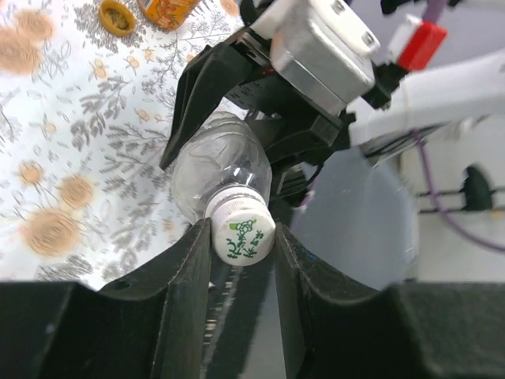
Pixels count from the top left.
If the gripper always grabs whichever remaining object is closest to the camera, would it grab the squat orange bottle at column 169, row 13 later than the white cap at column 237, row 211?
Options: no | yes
yes
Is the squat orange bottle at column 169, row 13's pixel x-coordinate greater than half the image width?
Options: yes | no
no
